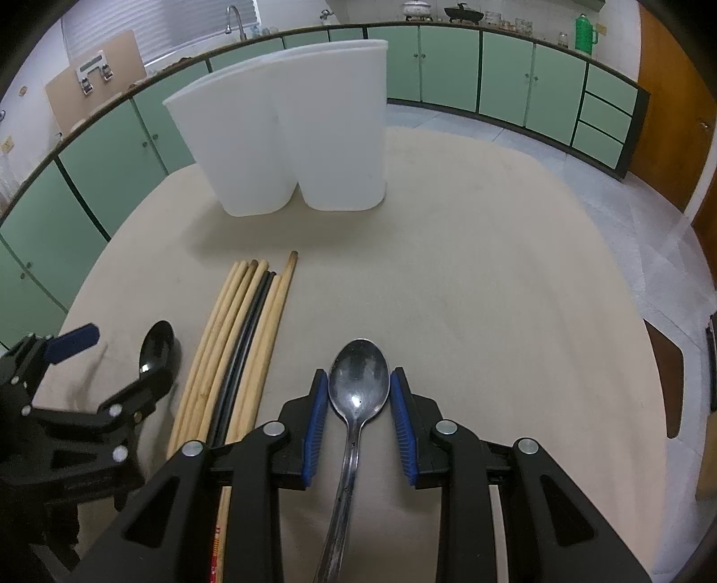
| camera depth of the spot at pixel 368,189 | 18.2 cm |
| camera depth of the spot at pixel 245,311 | 15.3 cm |
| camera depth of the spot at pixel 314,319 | 14.8 cm |
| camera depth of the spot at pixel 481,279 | 15.1 cm |
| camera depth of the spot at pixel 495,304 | 14.1 cm |
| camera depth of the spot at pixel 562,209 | 18.3 cm |
